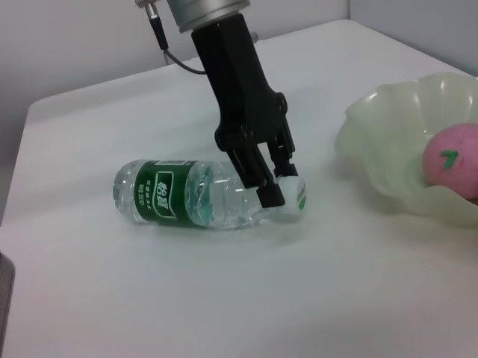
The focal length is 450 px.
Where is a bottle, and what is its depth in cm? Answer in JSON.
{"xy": [190, 193], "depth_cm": 39.9}
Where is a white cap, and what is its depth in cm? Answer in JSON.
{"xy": [293, 186], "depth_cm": 37.9}
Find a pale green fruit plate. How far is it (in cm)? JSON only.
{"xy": [387, 130], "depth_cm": 46.7}
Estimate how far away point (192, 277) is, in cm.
37.8
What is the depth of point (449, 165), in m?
0.376
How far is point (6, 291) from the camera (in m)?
0.402
